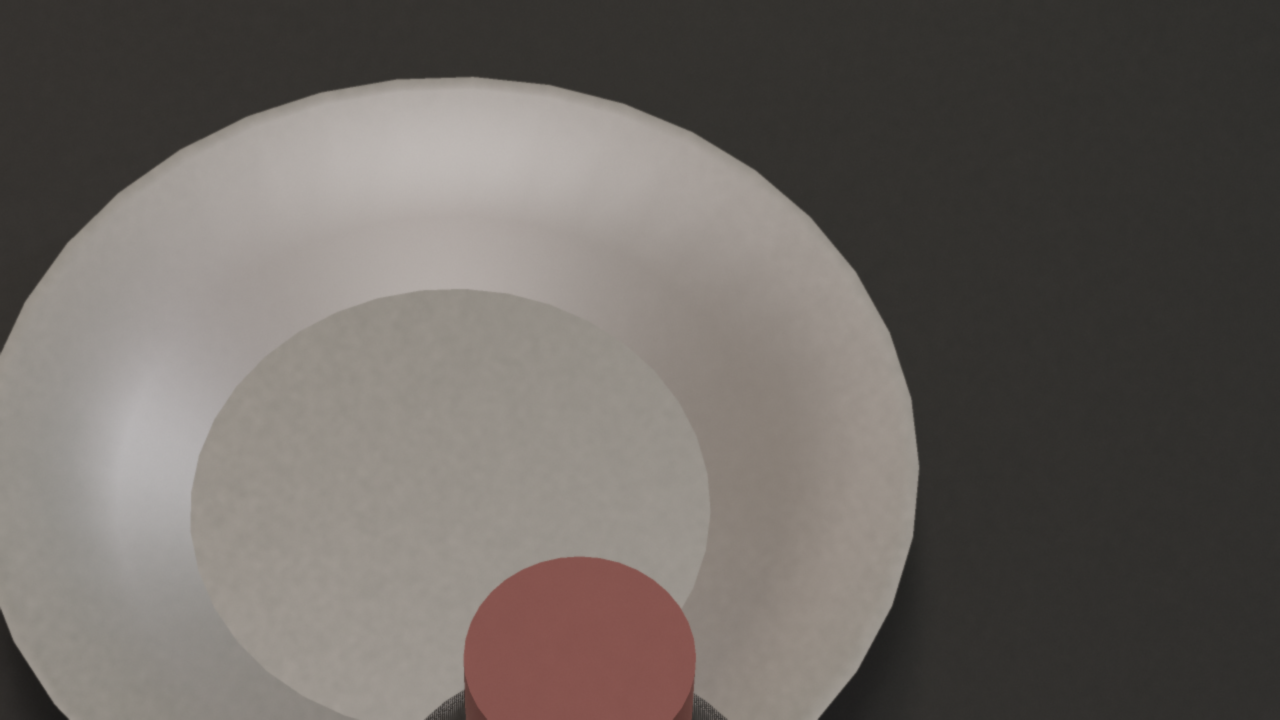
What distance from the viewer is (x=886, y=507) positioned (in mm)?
696

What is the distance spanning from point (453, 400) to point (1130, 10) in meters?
0.166

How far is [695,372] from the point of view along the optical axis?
2.389 ft

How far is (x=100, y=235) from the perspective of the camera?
0.724 metres

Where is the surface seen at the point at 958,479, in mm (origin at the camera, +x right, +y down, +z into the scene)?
(59, 22, 724)

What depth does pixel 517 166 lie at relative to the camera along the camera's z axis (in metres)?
0.743

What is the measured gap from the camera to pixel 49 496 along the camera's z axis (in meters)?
0.698

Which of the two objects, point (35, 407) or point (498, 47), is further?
point (498, 47)

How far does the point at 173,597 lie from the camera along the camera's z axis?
0.699 m

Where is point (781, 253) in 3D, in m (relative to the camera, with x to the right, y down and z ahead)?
(0.026, -0.020, 0.728)

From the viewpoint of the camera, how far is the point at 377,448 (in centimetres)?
72.0

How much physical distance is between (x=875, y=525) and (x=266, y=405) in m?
0.117

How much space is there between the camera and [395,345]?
0.733 m

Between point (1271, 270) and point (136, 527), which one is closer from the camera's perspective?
point (136, 527)

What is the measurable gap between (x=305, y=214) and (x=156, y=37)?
63 millimetres

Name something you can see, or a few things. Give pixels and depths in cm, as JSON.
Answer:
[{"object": "plate", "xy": [442, 411], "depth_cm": 72.5}]

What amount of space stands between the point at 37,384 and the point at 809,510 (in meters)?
0.142
